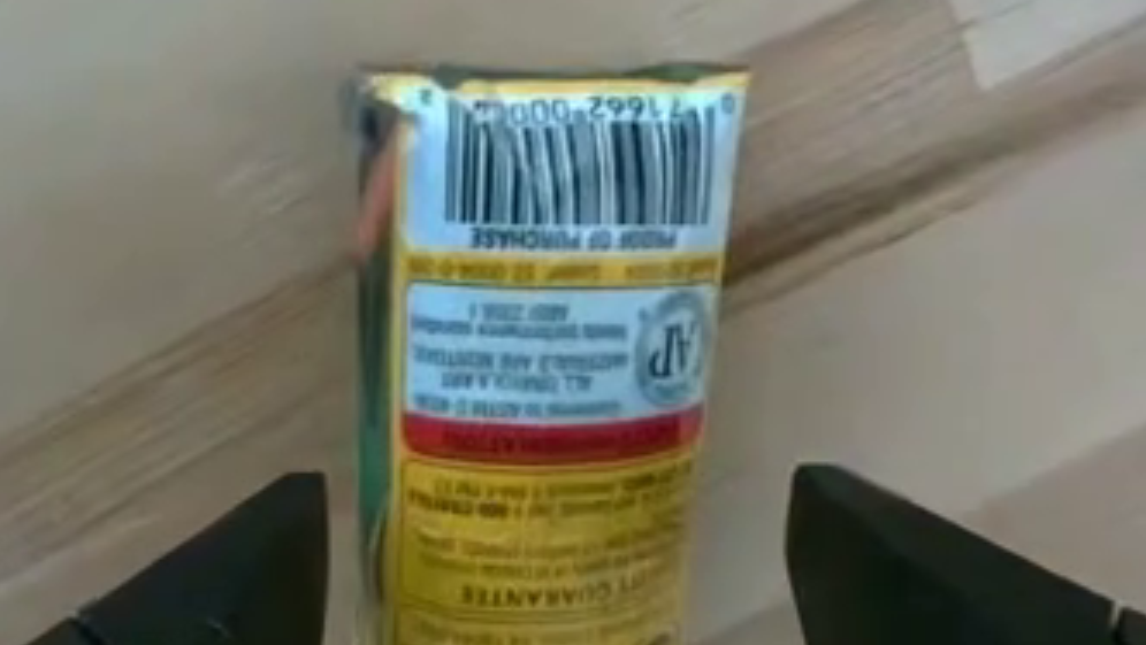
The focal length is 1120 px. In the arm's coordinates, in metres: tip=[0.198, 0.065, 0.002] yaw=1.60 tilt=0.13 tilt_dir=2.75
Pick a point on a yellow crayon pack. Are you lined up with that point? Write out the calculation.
Yellow crayon pack: pixel (526, 488)
Where the gripper would land: (588, 526)
Error right in the picture ≈ -0.006 m
Error up in the picture ≈ 0.005 m
Picture right, in the arm's axes = (cos(yaw), sin(yaw)) = (cos(1.60), sin(1.60)) = (-0.029, 1.000)
Picture up, in the arm's axes = (-sin(yaw), cos(yaw)) = (-1.000, -0.029)
Move = error right × picture right + error up × picture up = -0.006 × (-0.029, 1.000) + 0.005 × (-1.000, -0.029) = (-0.005, -0.006) m
Target = tip + move = (0.198, 0.065) + (-0.005, -0.006) = (0.193, 0.059) m
Distance to move = √((-0.005)² + (-0.006)²) = 0.008 m
Lined up (within 0.02 m)? 0.008 < 0.02, so yes
